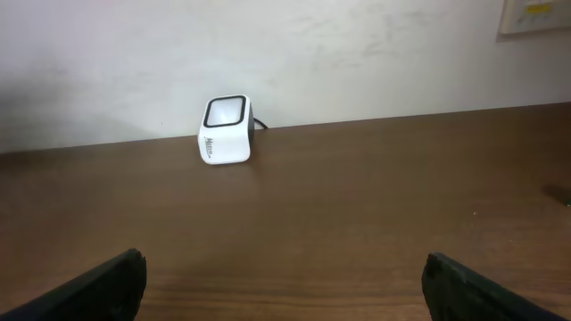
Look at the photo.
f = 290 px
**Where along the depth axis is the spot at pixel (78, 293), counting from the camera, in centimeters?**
approx. 6.5 centimeters

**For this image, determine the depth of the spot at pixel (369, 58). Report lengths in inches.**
approx. 21.8 inches

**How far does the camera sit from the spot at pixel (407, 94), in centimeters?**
approx. 58.2 centimeters

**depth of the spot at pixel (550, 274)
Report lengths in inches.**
approx. 10.2 inches

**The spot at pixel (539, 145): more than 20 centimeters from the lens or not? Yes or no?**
yes

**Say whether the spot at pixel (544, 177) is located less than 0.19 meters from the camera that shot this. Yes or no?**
no

